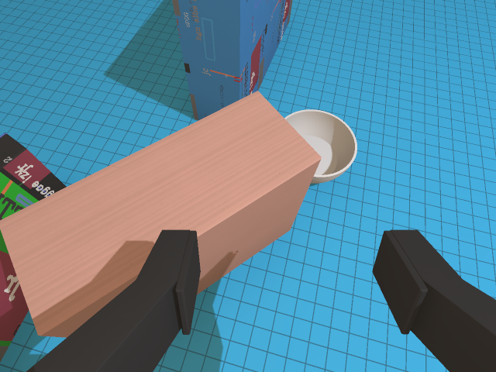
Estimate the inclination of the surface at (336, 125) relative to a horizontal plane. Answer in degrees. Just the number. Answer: 80
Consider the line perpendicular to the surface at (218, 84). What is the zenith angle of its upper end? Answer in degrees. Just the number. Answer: 90
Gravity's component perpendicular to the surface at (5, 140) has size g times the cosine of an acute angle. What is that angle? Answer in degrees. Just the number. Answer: 1
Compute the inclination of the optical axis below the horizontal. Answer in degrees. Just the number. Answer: 62
